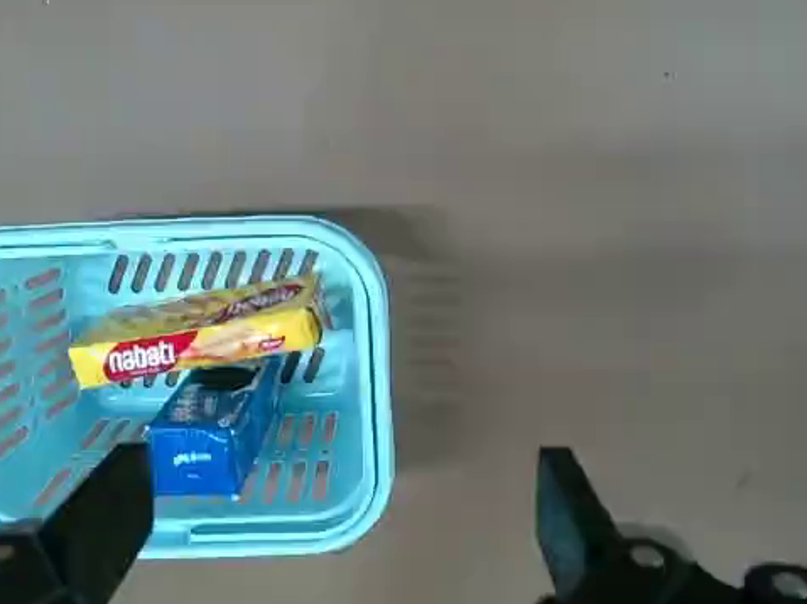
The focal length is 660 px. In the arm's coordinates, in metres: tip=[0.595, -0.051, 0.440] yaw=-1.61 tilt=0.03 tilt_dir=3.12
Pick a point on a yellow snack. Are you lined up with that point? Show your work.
Yellow snack: at (213, 328)
Where the gripper would land: (381, 224)
Gap right in the picture ≈ -0.130 m
Gap up in the picture ≈ -0.070 m
Picture right, in the arm's axes = (cos(yaw), sin(yaw)) = (cos(-1.61), sin(-1.61)) = (-0.039, -0.999)
Picture up, in the arm's axes = (-sin(yaw), cos(yaw)) = (0.999, -0.039)
Move = gap right × picture right + gap up × picture up = -0.130 × (-0.039, -0.999) + (-0.070) × (0.999, -0.039) = (-0.065, 0.133) m
New position = tip + move = (0.595, -0.051) + (-0.065, 0.133) = (0.530, 0.082) m
Length of the move = √((-0.065)² + 0.133²) = 0.148 m
Lined up (within 0.02 m)? 0.148 ≥ 0.02, so no
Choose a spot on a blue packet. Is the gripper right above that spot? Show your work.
Blue packet: at (205, 436)
Where the gripper would land: (381, 224)
Gap right in the picture ≈ -0.117 m
Gap up in the picture ≈ -0.123 m
Picture right, in the arm's axes = (cos(yaw), sin(yaw)) = (cos(-1.61), sin(-1.61)) = (-0.039, -0.999)
Picture up, in the arm's axes = (-sin(yaw), cos(yaw)) = (0.999, -0.039)
Move = gap right × picture right + gap up × picture up = -0.117 × (-0.039, -0.999) + (-0.123) × (0.999, -0.039) = (-0.118, 0.122) m
New position = tip + move = (0.595, -0.051) + (-0.118, 0.122) = (0.477, 0.071) m
Length of the move = √((-0.118)² + 0.122²) = 0.170 m
Lined up (within 0.02 m)? 0.170 ≥ 0.02, so no
